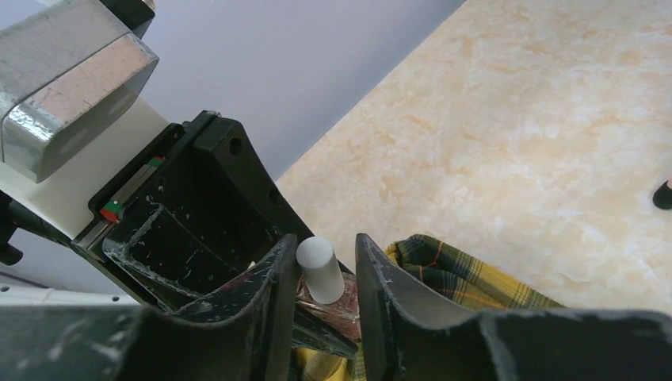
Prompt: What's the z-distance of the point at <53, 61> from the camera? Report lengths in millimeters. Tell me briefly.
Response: The camera is separated from the point at <53, 61> by 81 millimeters.

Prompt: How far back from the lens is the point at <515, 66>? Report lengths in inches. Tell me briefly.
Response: The distance from the camera to the point at <515, 66> is 20.3 inches.

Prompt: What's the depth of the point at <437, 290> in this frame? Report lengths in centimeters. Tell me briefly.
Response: The estimated depth of the point at <437, 290> from the camera is 35.7 centimeters.

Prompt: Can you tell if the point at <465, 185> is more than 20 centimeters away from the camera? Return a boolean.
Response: true

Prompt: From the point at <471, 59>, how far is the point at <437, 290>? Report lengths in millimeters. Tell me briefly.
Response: The real-world distance between the point at <471, 59> and the point at <437, 290> is approximately 407 millimeters.

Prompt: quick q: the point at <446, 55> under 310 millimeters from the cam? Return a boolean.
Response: false

